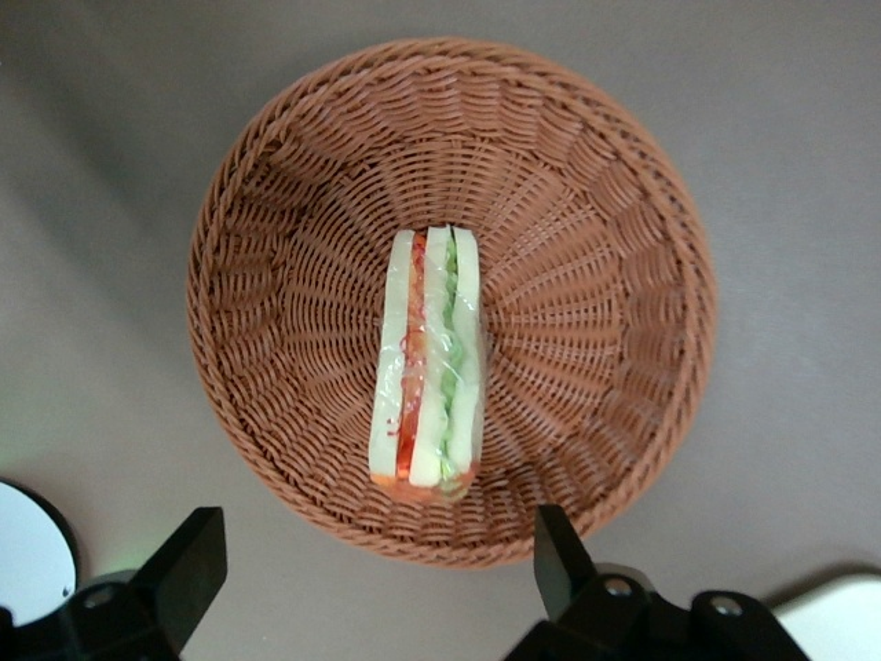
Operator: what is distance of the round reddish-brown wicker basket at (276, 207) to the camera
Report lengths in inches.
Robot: 12.5 in.
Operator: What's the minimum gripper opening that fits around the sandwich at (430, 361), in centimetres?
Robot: 5.1 cm.
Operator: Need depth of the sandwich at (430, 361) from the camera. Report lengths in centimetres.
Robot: 25.2 cm.
